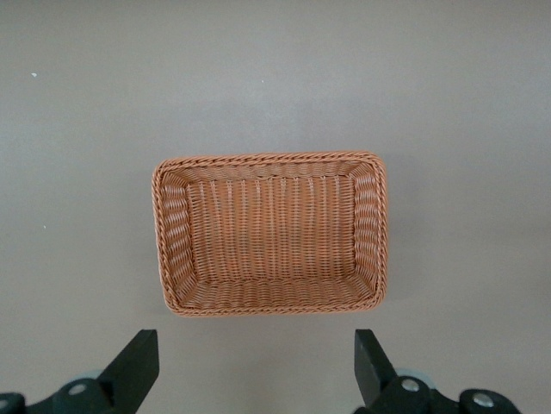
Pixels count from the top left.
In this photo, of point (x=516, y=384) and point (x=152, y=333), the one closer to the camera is point (x=152, y=333).
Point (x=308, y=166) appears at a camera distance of 51.2 centimeters.
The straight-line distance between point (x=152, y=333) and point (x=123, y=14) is 53.8 centimeters.
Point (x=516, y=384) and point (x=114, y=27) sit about 90.3 centimeters from each other.
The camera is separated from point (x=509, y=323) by 57.9 centimeters.
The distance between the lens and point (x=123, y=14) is 50.7 centimeters.
